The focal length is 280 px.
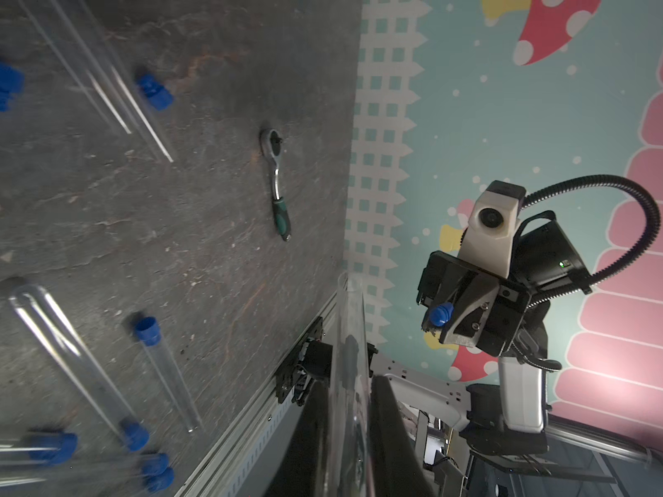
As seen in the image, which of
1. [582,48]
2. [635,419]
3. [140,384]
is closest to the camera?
[140,384]

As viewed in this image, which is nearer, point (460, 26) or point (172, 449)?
point (172, 449)

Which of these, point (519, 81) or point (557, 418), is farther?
point (557, 418)

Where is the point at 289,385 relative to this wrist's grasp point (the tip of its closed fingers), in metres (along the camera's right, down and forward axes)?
(-0.084, 0.195, 0.443)

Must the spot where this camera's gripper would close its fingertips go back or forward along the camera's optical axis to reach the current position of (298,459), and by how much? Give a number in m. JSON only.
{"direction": "back", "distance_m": 0.035}

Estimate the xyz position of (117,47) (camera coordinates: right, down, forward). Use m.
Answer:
(-0.141, -0.125, 0.189)

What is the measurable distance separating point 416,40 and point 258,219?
59.7cm

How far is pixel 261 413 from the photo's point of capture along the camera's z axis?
18.86 inches

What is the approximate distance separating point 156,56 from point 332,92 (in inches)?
15.20

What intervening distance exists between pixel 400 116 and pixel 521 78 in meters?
0.275

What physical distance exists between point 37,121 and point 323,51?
43.2 cm

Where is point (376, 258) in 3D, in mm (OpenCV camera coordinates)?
(138, 27, 820)

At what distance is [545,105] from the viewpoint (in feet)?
1.948

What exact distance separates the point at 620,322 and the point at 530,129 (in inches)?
19.41

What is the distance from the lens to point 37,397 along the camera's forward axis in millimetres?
183

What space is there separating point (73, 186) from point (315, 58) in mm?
401

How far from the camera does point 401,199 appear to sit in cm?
75.3

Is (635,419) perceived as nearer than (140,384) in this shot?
No

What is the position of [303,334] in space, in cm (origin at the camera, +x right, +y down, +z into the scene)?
(-5.9, 17.3, 60.6)

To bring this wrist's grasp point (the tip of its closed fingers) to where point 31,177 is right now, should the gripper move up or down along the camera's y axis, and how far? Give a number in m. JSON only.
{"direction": "up", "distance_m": 0.085}

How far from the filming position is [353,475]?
0.198ft

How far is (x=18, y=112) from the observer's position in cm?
15.3

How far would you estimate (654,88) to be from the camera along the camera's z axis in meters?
0.524

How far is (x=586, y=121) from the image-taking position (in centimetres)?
57.5

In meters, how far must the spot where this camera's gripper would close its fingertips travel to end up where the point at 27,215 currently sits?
0.197

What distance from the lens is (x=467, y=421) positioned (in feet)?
1.609

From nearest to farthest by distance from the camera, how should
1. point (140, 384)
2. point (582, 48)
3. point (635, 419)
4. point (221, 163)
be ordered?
point (140, 384)
point (221, 163)
point (582, 48)
point (635, 419)
